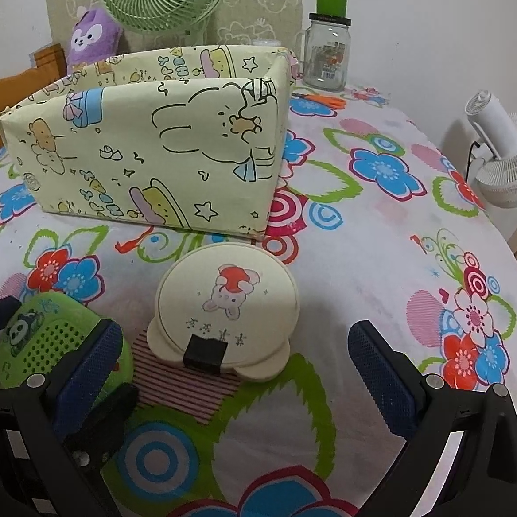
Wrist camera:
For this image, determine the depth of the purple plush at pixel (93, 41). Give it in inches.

14.8 inches

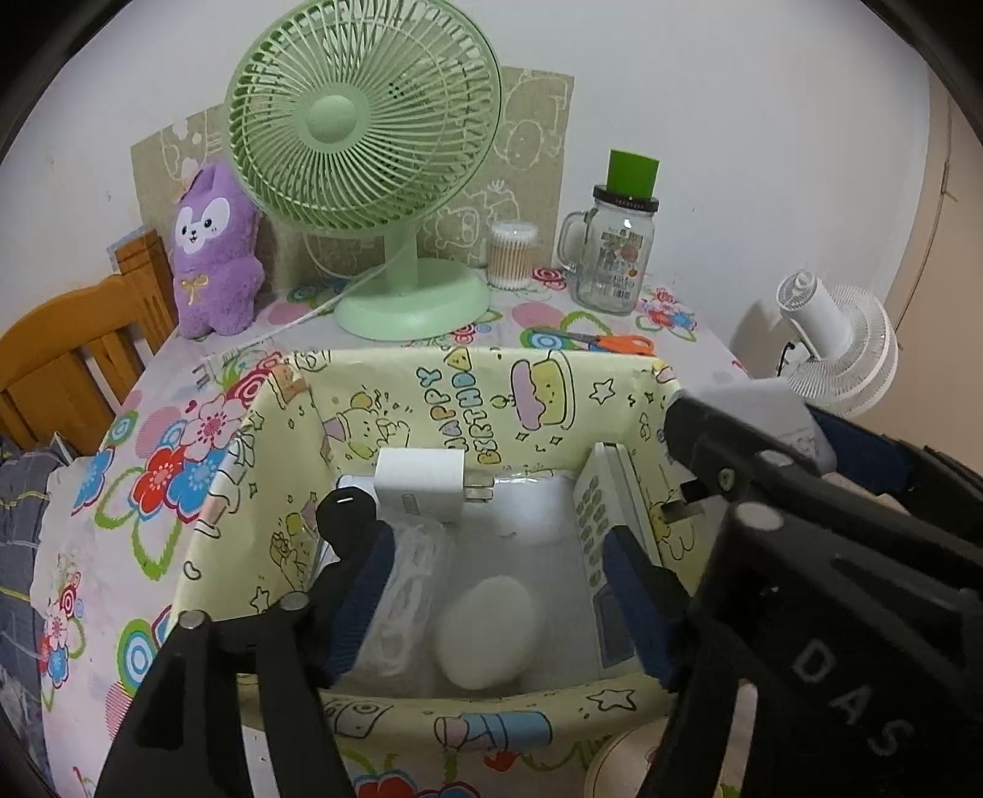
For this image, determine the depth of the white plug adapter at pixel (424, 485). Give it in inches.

7.1 inches

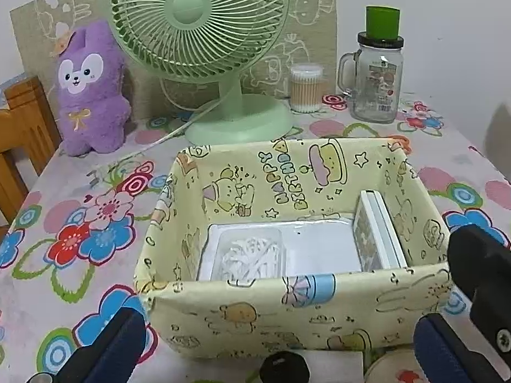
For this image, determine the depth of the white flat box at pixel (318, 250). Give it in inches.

12.2 inches

